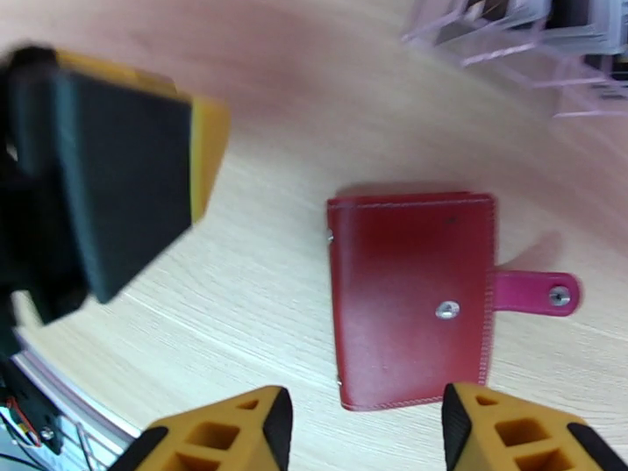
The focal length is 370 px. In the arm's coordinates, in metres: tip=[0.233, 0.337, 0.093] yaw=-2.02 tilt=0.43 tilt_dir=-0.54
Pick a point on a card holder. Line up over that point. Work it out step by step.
Card holder: at (417, 288)
Where the gripper would land: (361, 319)
Error right in the image ≈ 0.025 m
Error up in the image ≈ 0.014 m
Image right, in the arm's axes = (cos(yaw), sin(yaw)) = (cos(-2.02), sin(-2.02)) = (-0.434, -0.901)
Image up, in the arm's axes = (-sin(yaw), cos(yaw)) = (0.901, -0.434)
Move = error right × image right + error up × image up = 0.025 × (-0.434, -0.901) + 0.014 × (0.901, -0.434) = (0.002, -0.029) m
New position = tip + move = (0.233, 0.337) + (0.002, -0.029) = (0.235, 0.308) m
Distance to move = √(0.002² + (-0.029)²) = 0.029 m
Lined up before the move (within 0.02 m)? 0.029 ≥ 0.02, so no
